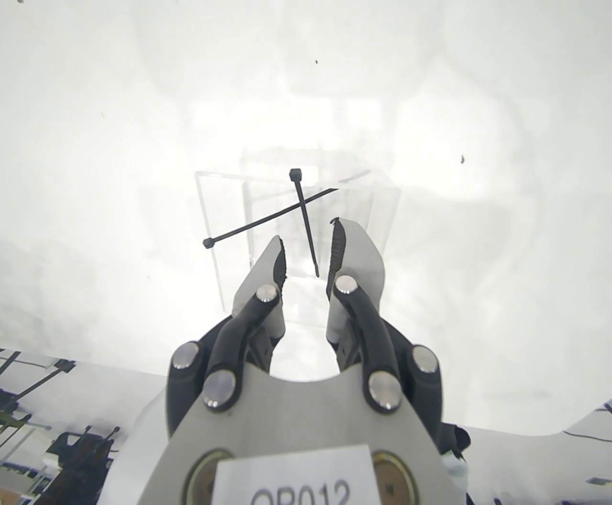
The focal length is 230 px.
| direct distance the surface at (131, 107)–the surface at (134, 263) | 13.1 centimeters. |
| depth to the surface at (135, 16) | 10.5 centimeters. |
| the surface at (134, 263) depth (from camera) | 19.2 centimeters. |
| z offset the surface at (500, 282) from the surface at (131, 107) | 2.6 centimeters. |
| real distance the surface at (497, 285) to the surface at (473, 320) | 3.7 centimeters. |
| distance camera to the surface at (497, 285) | 15.5 centimeters. |
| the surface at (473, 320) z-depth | 17.2 centimeters. |
